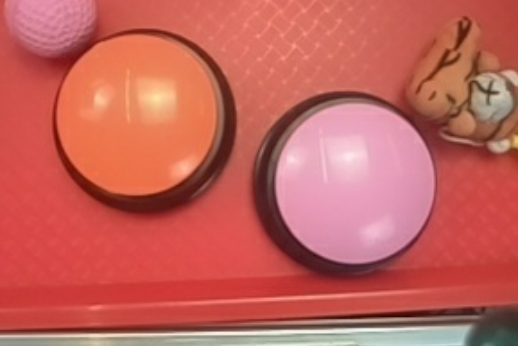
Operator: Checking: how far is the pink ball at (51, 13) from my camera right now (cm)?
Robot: ~25.6 centimeters
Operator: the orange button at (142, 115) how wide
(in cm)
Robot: ~7.9 centimeters
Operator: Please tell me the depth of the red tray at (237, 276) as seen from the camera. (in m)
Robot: ~0.286 meters
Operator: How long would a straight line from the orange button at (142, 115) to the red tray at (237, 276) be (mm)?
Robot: ~89 millimeters
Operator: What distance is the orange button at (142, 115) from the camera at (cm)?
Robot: ~25.9 centimeters
